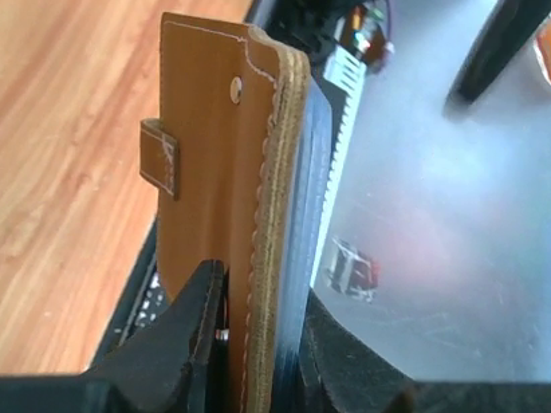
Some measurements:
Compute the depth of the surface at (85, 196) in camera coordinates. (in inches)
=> 15.5 inches
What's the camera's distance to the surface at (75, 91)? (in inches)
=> 16.2 inches
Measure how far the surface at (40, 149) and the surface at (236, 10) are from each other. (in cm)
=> 23.0 centimetres
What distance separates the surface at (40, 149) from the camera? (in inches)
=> 15.2 inches
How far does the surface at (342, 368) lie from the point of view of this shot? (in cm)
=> 8.8 centimetres
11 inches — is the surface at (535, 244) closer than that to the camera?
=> Nope
